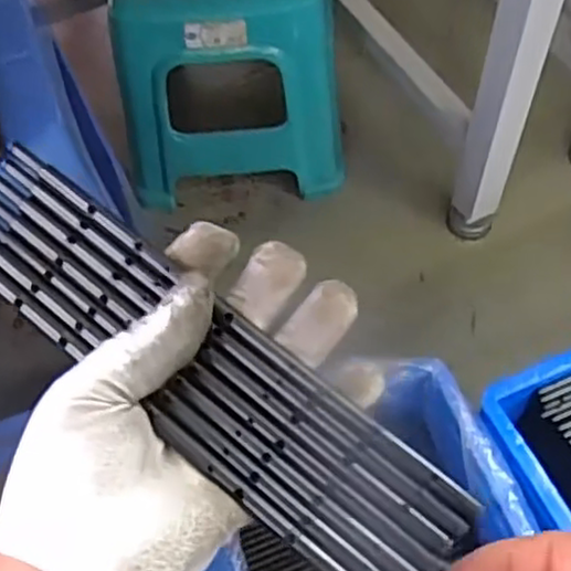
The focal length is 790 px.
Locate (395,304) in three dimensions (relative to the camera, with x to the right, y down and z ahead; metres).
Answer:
(0.132, 0.023, 0.951)

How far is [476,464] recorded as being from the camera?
2.383 ft

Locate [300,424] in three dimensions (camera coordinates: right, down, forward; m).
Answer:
(0.006, 0.051, 0.286)

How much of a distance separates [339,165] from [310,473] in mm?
777

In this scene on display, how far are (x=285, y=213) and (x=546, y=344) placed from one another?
14.08 inches

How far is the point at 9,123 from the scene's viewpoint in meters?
0.527

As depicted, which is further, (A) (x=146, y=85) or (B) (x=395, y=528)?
(A) (x=146, y=85)

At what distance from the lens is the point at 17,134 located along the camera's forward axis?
0.524 m

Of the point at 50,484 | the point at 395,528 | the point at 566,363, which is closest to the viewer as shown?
the point at 50,484

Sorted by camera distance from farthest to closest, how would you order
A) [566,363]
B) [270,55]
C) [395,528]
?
[270,55] > [566,363] > [395,528]

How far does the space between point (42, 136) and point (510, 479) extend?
498 mm

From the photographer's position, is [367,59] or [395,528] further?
[367,59]

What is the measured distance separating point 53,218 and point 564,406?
611 mm

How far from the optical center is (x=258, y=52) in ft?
2.913

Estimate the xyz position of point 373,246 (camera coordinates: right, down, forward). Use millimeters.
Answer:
(111, -48, 1008)

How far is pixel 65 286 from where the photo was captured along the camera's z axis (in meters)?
0.308

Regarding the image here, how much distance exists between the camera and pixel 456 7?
3.865ft

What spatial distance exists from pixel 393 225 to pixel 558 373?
313 mm

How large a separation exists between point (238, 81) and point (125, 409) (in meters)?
0.964

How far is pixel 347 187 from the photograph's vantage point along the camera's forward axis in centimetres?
105.7

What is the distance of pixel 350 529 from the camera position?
0.278m

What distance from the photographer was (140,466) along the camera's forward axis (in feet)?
0.862

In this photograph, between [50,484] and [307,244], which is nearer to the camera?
[50,484]
